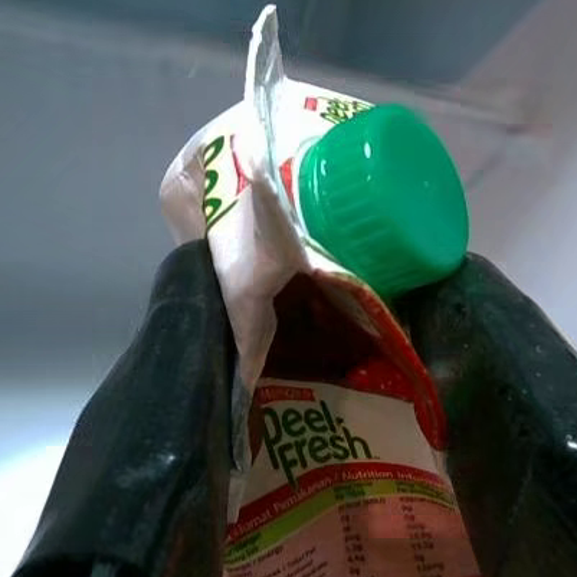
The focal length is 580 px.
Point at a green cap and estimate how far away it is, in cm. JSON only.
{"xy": [380, 184], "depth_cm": 7.2}
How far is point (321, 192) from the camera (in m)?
0.07
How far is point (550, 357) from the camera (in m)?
0.06
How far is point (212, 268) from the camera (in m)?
0.08
